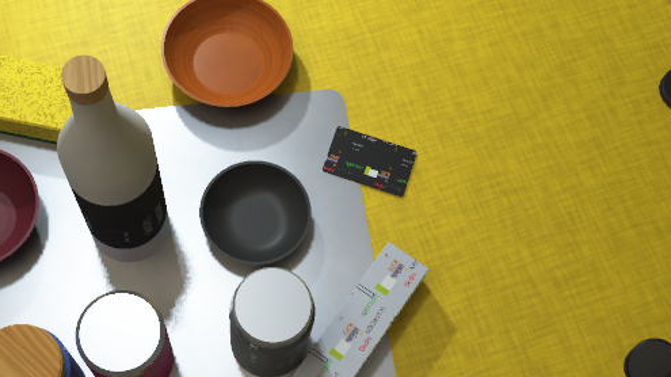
In this picture, how far from the camera is the bowl at (255, 212)?
957 millimetres
In this picture, how far from the camera is the spot at pixel (231, 37)?
1029 millimetres
In this picture, how far from the camera is the sponge at (18, 98)?
943 millimetres
In this picture, how far from the camera is the spot at pixel (343, 349)?
879 millimetres
